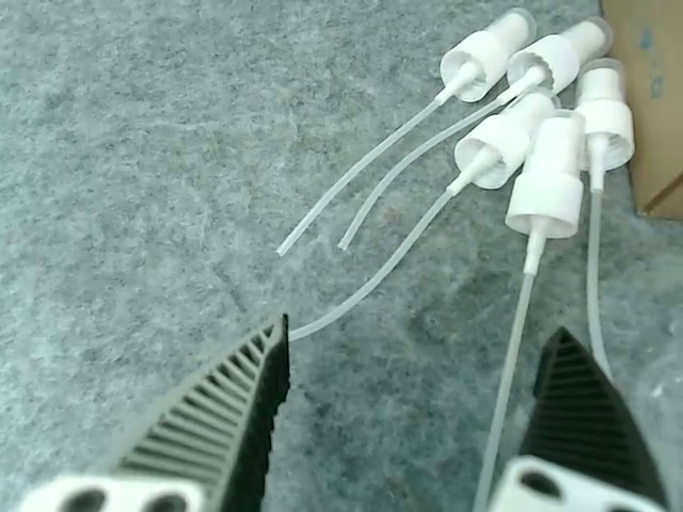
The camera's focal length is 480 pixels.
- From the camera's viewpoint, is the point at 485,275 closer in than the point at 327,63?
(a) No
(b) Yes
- b
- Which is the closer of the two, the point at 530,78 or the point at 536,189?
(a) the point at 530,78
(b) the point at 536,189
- b
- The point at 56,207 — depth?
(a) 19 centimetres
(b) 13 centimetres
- a
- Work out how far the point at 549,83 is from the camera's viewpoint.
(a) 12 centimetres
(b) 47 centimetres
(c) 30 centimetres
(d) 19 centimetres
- d
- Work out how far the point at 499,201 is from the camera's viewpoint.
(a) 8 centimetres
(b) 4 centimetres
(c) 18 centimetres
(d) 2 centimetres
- c
